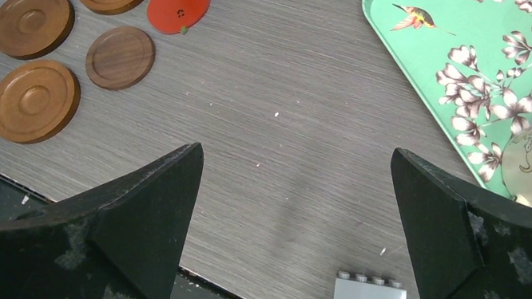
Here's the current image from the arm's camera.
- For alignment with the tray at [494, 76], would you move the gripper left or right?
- right
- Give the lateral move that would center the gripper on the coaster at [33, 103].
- 33.0 cm to the left
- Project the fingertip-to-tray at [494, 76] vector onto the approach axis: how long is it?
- roughly 20.5 cm
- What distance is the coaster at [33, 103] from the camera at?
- roughly 42.5 cm
